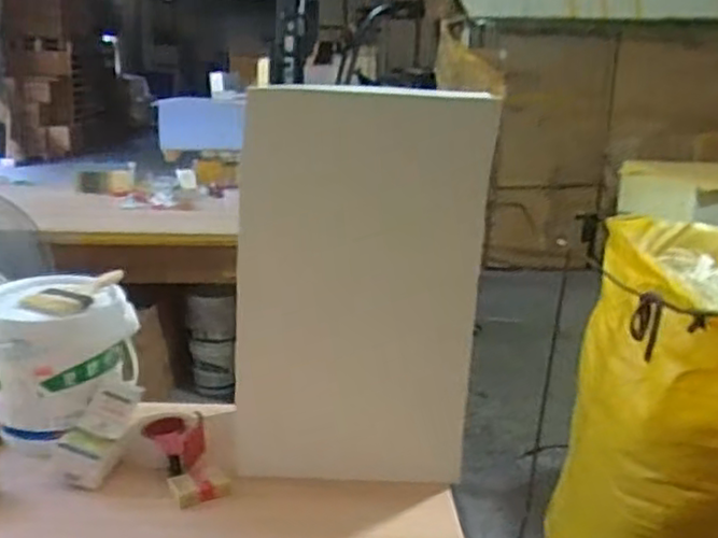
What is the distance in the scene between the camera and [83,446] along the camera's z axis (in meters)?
1.143

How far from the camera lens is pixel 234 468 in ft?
4.005

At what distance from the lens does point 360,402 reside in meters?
1.201

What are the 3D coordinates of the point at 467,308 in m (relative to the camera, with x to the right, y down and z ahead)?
(0.167, 0.061, 1.134)

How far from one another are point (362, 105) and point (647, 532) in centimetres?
137.1

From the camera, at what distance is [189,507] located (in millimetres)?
1124

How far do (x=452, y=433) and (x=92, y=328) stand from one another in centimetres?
63.4

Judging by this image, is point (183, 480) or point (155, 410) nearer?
point (183, 480)

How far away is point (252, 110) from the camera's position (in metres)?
1.088

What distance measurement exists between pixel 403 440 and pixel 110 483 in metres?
0.486

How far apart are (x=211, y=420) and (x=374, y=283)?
405mm

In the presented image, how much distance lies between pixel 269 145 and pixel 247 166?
0.048m

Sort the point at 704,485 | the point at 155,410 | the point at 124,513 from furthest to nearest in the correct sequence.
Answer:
the point at 704,485
the point at 155,410
the point at 124,513

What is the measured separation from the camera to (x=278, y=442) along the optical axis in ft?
3.949

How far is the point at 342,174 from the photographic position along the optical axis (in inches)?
44.28

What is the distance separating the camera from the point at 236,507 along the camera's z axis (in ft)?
3.713

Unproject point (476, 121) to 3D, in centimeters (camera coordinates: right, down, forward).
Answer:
(17.3, -21.9, 108.5)

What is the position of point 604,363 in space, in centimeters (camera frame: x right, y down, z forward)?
(66.1, 25.4, 199.6)

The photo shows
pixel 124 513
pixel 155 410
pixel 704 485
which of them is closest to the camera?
pixel 124 513

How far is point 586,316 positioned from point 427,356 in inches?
41.46

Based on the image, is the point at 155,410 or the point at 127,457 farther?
the point at 155,410

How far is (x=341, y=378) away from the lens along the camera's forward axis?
119.4 cm
